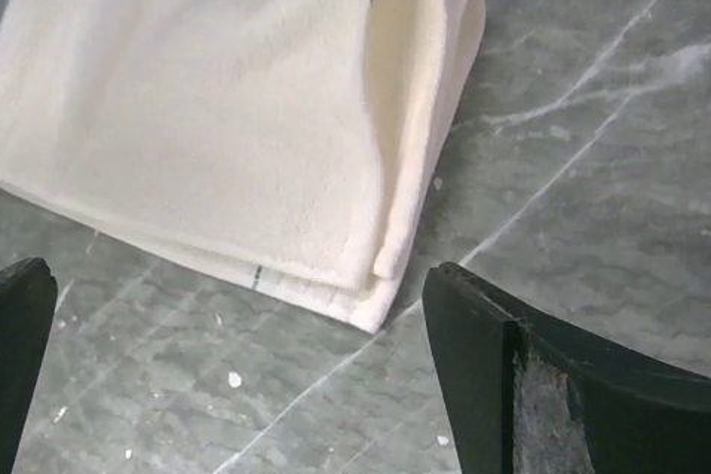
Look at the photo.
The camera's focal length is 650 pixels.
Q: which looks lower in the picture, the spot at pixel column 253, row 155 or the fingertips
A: the fingertips
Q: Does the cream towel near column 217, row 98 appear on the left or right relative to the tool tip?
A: left
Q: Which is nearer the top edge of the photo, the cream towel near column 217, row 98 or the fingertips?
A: the cream towel near column 217, row 98
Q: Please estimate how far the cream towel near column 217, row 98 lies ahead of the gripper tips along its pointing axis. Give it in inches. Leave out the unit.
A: 6.8
